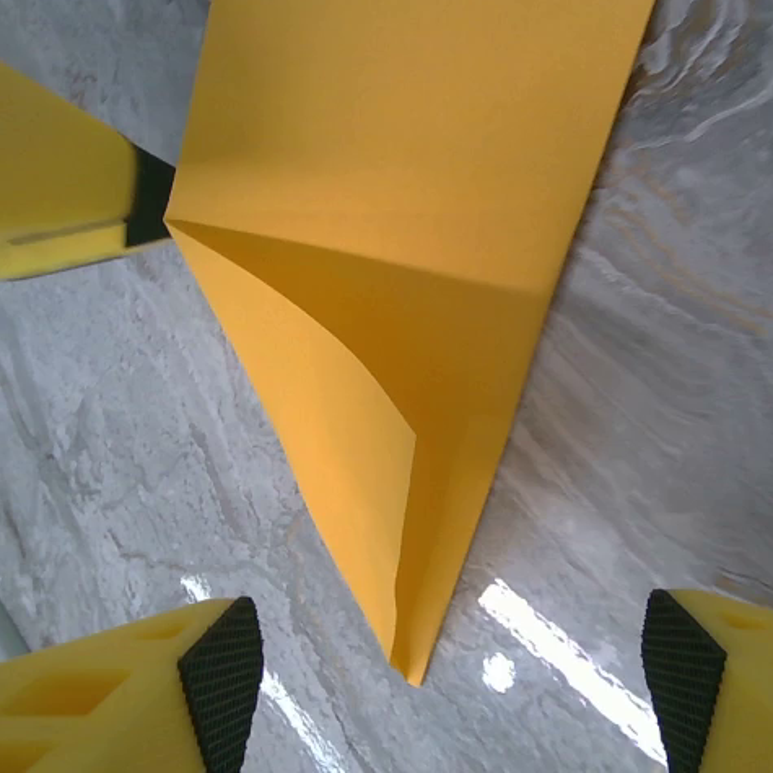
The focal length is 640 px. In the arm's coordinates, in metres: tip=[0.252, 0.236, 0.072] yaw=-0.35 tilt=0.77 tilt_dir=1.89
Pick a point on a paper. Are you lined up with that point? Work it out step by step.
Paper: pixel (394, 147)
Spot straight below the gripper: (585, 568)
Offset right in the image ≈ -0.032 m
Offset up in the image ≈ 0.098 m
Image right, in the arm's axes = (cos(yaw), sin(yaw)) = (cos(-0.35), sin(-0.35)) = (0.939, -0.343)
Image up, in the arm's axes = (-sin(yaw), cos(yaw)) = (0.343, 0.939)
Move = offset right * image right + offset up * image up = -0.032 * (0.939, -0.343) + 0.098 * (0.343, 0.939) = (0.004, 0.103) m
Goal = tip + move = (0.252, 0.236) + (0.004, 0.103) = (0.256, 0.339) m
Distance to move = sqrt(0.004^2 + 0.103^2) = 0.103 m
Lined up (within 0.02 m)? 0.103 >= 0.02, so no
